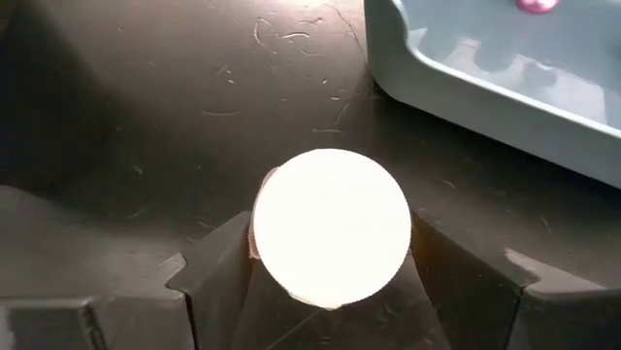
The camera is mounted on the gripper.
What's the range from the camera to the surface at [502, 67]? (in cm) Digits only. 17.1
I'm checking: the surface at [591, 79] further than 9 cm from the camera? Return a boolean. true
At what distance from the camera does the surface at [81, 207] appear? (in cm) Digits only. 17.5
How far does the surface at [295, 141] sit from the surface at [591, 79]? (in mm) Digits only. 158
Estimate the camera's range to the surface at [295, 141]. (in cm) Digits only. 17.4
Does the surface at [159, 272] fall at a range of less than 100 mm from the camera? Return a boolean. true
